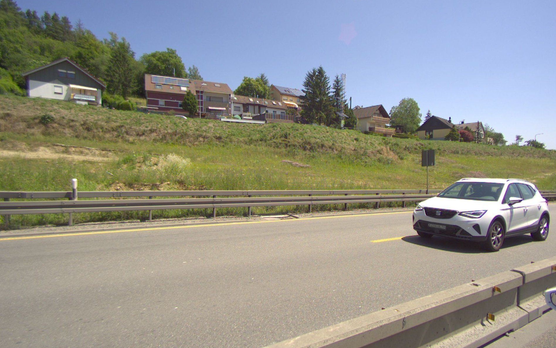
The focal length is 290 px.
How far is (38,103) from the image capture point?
33840mm

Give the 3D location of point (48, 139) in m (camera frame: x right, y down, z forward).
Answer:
(-23.54, -3.42, 29.73)

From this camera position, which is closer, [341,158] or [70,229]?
[70,229]

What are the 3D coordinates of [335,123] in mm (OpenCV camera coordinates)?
(11360, -9479, 56973)

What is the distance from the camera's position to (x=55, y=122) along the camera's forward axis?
32829 mm

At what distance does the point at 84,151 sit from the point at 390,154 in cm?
4163

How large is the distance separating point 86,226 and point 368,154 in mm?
40363

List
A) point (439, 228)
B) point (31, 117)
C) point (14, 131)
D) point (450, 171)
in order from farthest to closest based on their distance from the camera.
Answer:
point (450, 171) > point (31, 117) > point (14, 131) > point (439, 228)

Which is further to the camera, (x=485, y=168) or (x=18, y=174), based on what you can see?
(x=485, y=168)

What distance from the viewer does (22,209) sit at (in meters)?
7.04

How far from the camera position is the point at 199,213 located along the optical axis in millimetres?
9668

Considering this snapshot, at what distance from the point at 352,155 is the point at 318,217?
105ft

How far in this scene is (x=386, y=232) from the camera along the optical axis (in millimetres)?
7595

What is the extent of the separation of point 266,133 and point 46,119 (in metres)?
26.8

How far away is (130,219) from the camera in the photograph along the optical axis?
8328 millimetres

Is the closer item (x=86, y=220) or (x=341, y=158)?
(x=86, y=220)

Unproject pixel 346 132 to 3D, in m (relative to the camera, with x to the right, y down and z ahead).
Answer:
(11.25, -6.50, 47.61)

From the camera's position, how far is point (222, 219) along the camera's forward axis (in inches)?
356

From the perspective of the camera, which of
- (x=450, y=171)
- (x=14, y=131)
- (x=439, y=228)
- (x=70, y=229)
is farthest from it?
(x=450, y=171)

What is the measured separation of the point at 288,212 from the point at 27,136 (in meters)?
32.4

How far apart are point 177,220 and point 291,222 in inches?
133

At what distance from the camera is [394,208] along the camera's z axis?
13193mm

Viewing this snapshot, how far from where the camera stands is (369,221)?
942cm
